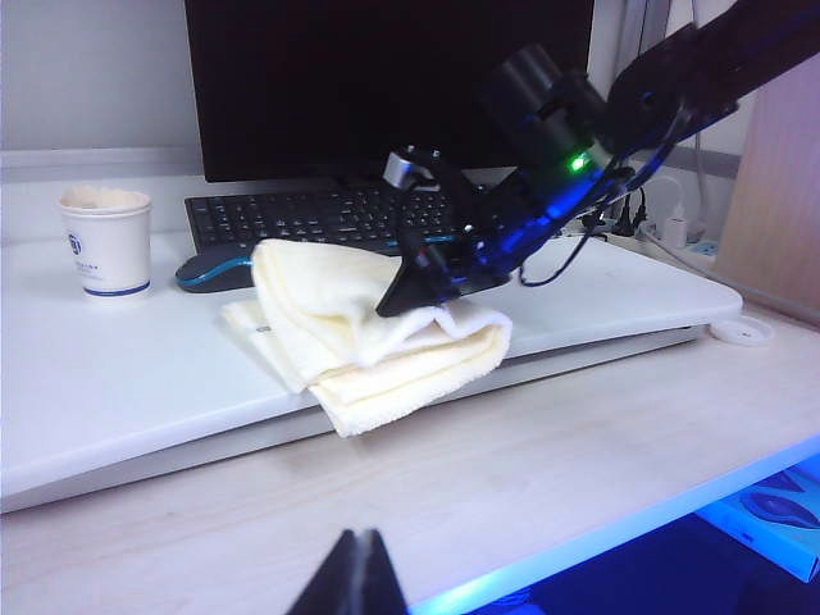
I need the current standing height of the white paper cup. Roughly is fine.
9 centimeters
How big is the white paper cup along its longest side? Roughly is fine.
10 centimeters
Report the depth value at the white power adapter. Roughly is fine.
91 centimeters
